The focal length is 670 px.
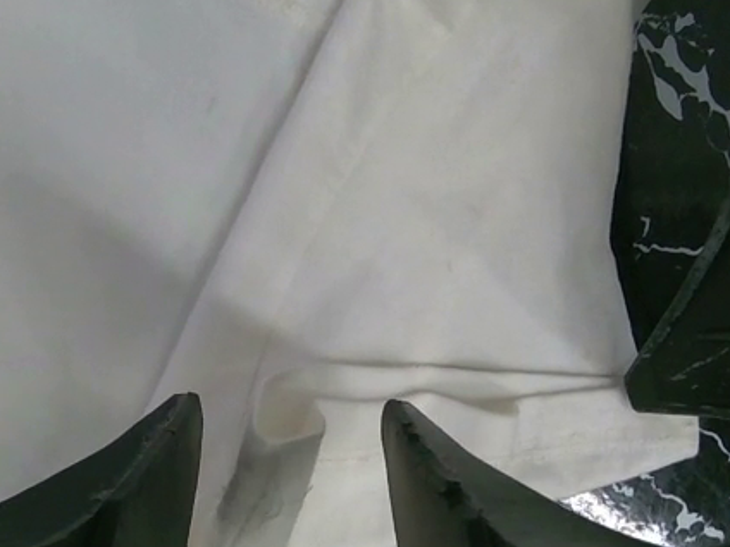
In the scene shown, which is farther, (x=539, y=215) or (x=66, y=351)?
(x=539, y=215)

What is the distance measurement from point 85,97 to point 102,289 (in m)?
0.047

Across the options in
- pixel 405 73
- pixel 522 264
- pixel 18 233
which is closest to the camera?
pixel 18 233

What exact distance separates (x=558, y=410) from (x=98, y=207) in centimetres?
15.1

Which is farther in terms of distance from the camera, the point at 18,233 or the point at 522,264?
the point at 522,264

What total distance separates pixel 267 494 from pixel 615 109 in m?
0.152

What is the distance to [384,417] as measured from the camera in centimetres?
17.2

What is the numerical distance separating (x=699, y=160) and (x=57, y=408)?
0.698 feet

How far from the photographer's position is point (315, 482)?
0.177m

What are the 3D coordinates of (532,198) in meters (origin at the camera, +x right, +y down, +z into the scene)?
(0.050, -0.022, 0.209)

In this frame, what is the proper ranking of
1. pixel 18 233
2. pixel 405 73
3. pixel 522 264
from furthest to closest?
pixel 522 264, pixel 405 73, pixel 18 233

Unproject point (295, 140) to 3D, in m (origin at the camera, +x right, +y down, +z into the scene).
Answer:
(-0.018, -0.035, 0.178)

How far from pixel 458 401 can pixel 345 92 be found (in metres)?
0.093

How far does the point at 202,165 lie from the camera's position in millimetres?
171

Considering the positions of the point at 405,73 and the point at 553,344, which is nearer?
the point at 405,73

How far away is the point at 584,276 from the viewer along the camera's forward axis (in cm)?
21.8

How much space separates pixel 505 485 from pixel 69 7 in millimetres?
143

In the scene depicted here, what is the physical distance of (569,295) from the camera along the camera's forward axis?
0.216 metres

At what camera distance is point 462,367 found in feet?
0.665

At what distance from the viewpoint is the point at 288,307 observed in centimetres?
18.1

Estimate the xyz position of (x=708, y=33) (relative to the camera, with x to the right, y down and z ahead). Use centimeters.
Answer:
(10.8, -7.5, 22.9)

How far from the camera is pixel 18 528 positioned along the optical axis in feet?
0.230

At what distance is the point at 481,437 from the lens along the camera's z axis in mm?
203
